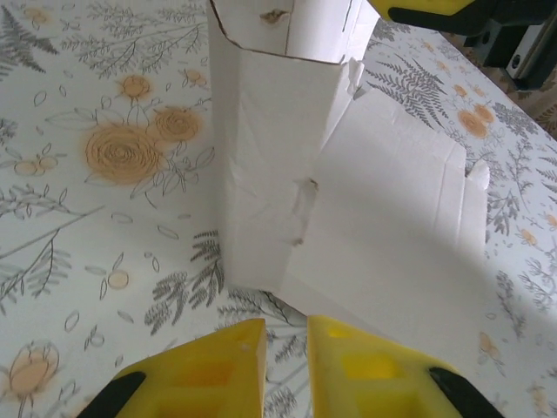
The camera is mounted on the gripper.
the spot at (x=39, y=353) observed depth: 0.140m
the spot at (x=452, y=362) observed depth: 0.215m
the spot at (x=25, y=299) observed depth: 0.147m
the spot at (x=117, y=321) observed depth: 0.156m
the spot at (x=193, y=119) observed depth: 0.233m
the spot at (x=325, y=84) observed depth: 0.099m
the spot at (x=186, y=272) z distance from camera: 0.180m
